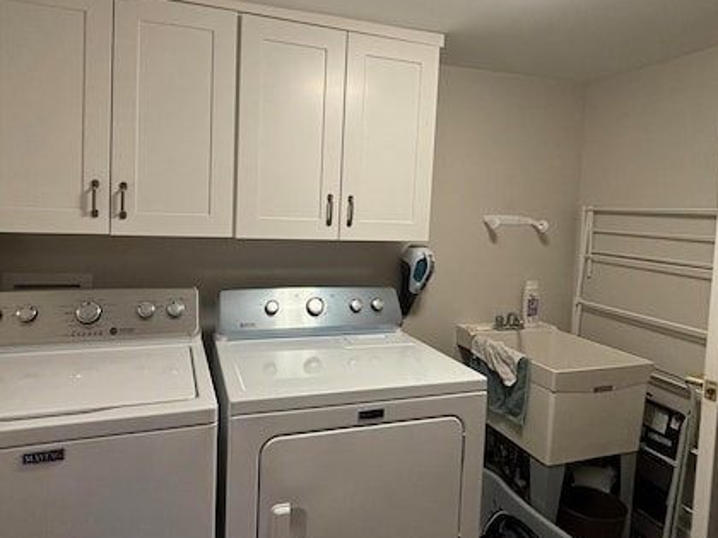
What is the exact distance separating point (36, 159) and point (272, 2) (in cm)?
98

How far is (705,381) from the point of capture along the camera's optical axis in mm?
1371

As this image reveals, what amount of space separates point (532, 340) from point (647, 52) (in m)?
1.48

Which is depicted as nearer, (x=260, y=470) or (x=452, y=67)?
(x=260, y=470)

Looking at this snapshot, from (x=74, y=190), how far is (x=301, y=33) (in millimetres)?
988

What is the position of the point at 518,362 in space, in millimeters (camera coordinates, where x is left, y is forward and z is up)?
(-665, 2020, -387)

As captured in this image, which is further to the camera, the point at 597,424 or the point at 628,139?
the point at 628,139

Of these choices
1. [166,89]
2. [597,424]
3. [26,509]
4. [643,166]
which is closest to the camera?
[26,509]

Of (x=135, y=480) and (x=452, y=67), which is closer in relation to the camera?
(x=135, y=480)

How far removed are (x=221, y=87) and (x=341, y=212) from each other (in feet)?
2.12

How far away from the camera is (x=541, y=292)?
2.68 meters

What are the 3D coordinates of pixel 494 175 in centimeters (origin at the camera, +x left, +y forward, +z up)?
(-73, 250, 52)

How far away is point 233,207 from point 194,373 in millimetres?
615

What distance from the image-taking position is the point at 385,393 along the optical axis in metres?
1.37

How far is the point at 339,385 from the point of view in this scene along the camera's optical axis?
136 cm

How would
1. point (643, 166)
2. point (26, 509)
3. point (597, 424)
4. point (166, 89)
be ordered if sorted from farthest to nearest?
point (643, 166) > point (597, 424) > point (166, 89) > point (26, 509)

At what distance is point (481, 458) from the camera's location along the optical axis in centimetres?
155

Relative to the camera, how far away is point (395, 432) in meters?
1.39

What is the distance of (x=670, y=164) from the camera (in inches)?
87.7

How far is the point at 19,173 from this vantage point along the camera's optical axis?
4.55ft

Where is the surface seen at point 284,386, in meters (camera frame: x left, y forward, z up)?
(0.22, 1.33, -0.33)

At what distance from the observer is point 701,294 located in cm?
212

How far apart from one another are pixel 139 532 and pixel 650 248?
2.40 metres
